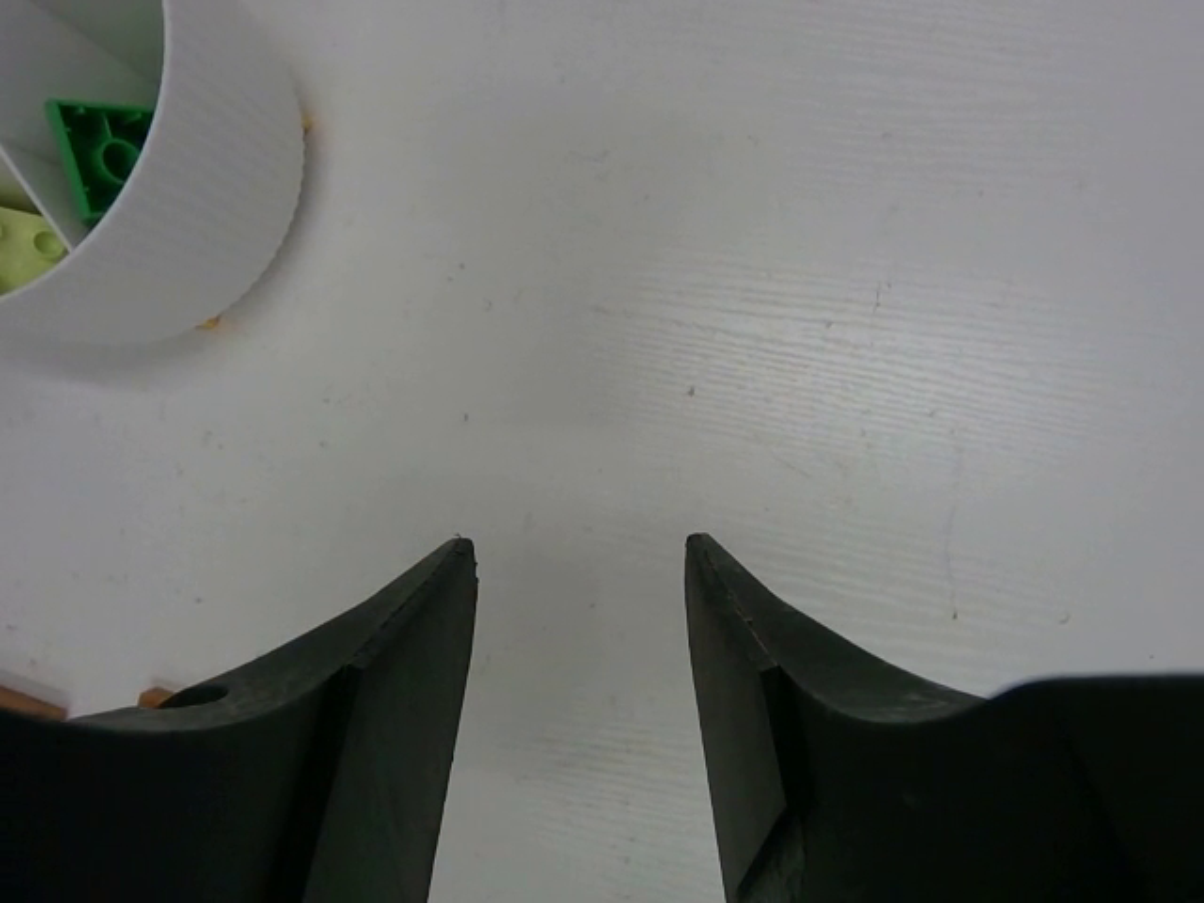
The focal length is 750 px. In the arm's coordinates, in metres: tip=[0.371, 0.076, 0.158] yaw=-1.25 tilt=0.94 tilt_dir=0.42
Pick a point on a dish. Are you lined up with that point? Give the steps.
Dish: at (189, 207)
Spot straight below the gripper: (641, 530)
Error right in the picture ~ -0.131 m
Error up in the picture ~ 0.101 m
Picture right, in the arm's axes = (cos(yaw), sin(yaw)) = (cos(-1.25), sin(-1.25)) = (0.315, -0.949)
Picture up, in the arm's axes = (-sin(yaw), cos(yaw)) = (0.949, 0.315)
Move = error right * picture right + error up * picture up = -0.131 * (0.315, -0.949) + 0.101 * (0.949, 0.315) = (0.055, 0.156) m
Target = tip + move = (0.371, 0.076) + (0.055, 0.156) = (0.426, 0.232) m
Distance to move = sqrt(0.055**2 + 0.156**2) = 0.165 m
Lined up (within 0.02 m)? 0.165 >= 0.02, so no
